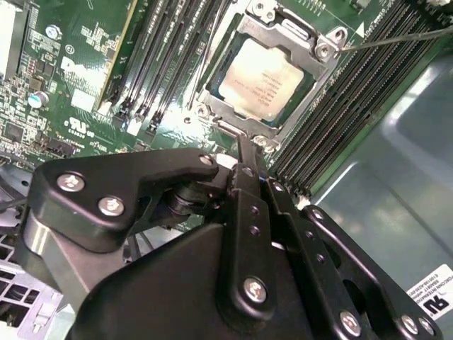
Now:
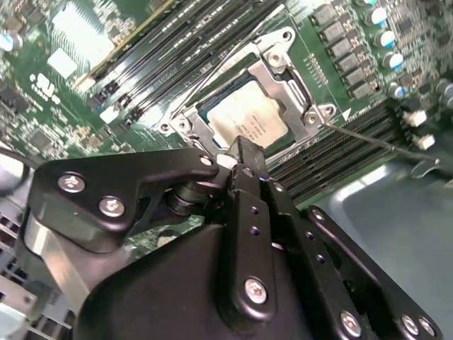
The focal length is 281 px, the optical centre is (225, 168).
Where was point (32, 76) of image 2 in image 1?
[66, 121]
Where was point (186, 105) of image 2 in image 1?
[197, 91]
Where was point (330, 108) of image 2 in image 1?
[340, 32]
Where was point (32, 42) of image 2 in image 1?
[54, 93]
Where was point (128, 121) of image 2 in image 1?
[152, 126]
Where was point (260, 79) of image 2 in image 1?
[253, 34]
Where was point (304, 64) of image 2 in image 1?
[293, 1]
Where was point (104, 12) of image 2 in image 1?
[96, 40]
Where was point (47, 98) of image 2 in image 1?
[84, 135]
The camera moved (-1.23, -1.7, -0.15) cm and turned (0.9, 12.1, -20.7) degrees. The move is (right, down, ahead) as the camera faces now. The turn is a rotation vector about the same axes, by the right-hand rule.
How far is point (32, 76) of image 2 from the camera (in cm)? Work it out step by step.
Match in image 1: (66, 121)
Lens distortion: small
Without the rotation = (66, 121) rotated by (-0.9, -12.1, 20.7) degrees = (10, 46)
Shift in y = 46 - 76 = -30 px
Pixels from centre = 46 - 168 = -122 px
Depth = (focal length * move down - pixels from centre * move ahead) / shift = (281 * (-1.7) - (-122) * (-0.15)) / (-30) = (-477.7 - 18.3) / (-30) = -496 / (-30) = 16.5 cm
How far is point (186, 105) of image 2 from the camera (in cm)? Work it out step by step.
Match in image 1: (197, 91)
Lens distortion: small
Without the rotation = (197, 91) rotated by (-0.9, -12.1, 20.7) degrees = (166, 77)
Shift in y = 77 - 105 = -28 px
Pixels from centre = 77 - 168 = -91 px
Depth = (focal length * move down - pixels from centre * move ahead) / shift = (281 * (-1.7) - (-91) * (-0.15)) / (-28) = (-477.7 - 13.65) / (-28) = -491.35 / (-28) = 17.5 cm
